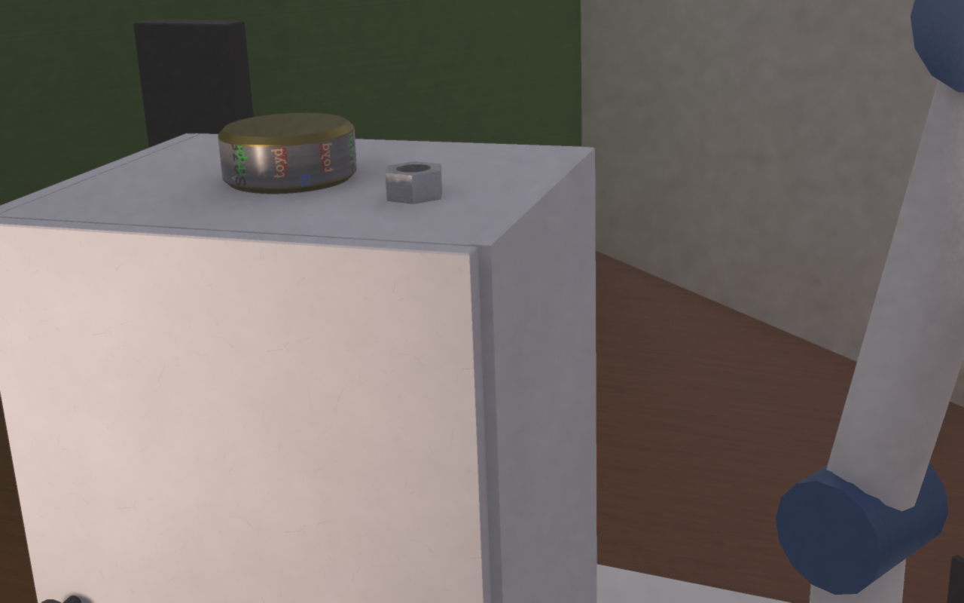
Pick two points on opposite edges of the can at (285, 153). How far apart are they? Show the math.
Physical size ~ 8.2 cm
Endpoints: (220, 158), (354, 148)
Size in the image = sqrt((354 - 220)**2 + (158 - 148)**2) = 134 px
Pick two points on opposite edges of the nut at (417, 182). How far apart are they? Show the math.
Physical size ~ 3.2 cm
Endpoints: (385, 184), (441, 181)
Size in the image = sqrt((441 - 385)**2 + (184 - 181)**2) = 56 px
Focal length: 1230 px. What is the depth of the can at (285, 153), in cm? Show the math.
Distance = focal length * physical size / size in the image = 1230 * 8.2 / 134 = 75.3 cm
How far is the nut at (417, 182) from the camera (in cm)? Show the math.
Distance = focal length * physical size / size in the image = 1230 * 3.2 / 56 = 70.3 cm
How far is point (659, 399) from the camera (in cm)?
367.5
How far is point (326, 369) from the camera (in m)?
0.67
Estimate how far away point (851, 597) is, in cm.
97.9
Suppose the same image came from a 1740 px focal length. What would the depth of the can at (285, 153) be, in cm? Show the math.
Distance = focal length * physical size / size in the image = 1740 * 8.2 / 134 = 106.5 cm
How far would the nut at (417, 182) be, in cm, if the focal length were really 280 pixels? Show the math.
Distance = focal length * physical size / size in the image = 280 * 3.2 / 56 = 16.0 cm
